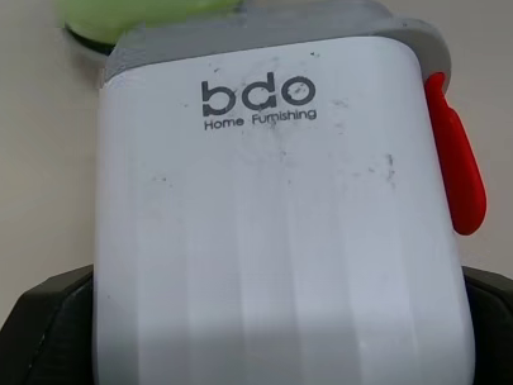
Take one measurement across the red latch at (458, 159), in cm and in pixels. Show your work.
Actual size ≈ 3.3 cm
Endpoints: (440, 73), (474, 232)
Size in pixels = √((474 − 440)² + (232 − 73)²) = 163 px
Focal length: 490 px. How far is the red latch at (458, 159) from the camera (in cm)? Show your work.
Depth = focal length × actual size / size in pixels = 490 × 3.3 / 163 = 9.9 cm
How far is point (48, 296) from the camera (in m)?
0.08
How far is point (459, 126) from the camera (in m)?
0.10
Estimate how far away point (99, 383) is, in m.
0.08
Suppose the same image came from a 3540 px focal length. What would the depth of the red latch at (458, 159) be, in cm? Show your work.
Depth = focal length × actual size / size in pixels = 3540 × 3.3 / 163 = 71.7 cm
